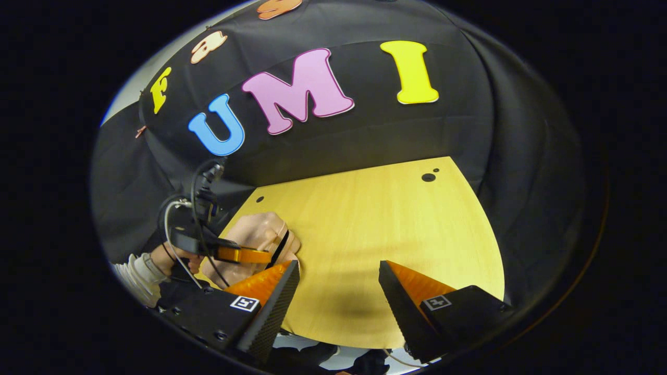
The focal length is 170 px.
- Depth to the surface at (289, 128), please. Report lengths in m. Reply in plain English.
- Roughly 0.611m from the viewpoint.
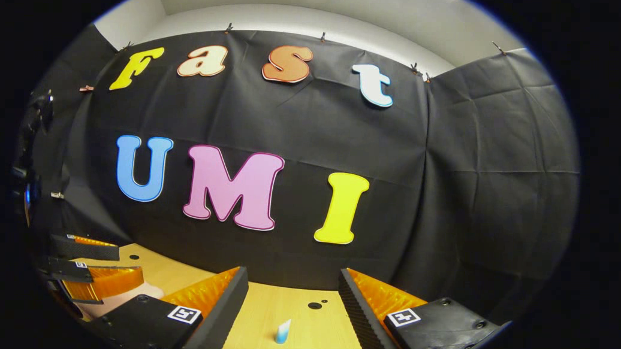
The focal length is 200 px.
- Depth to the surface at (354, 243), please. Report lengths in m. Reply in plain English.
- Roughly 0.720m from the viewpoint.
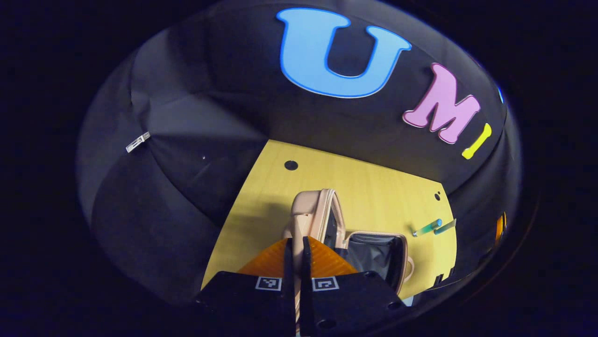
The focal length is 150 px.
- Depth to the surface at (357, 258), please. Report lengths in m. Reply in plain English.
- Roughly 0.349m from the viewpoint.
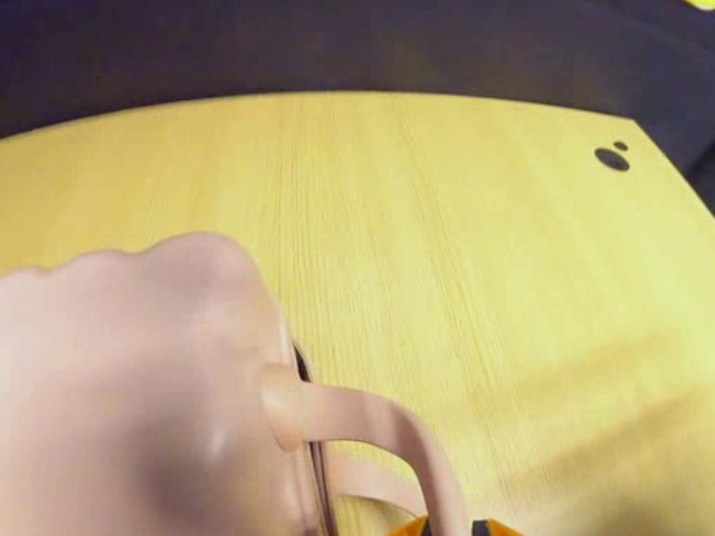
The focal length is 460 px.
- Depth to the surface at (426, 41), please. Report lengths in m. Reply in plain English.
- Roughly 0.484m from the viewpoint.
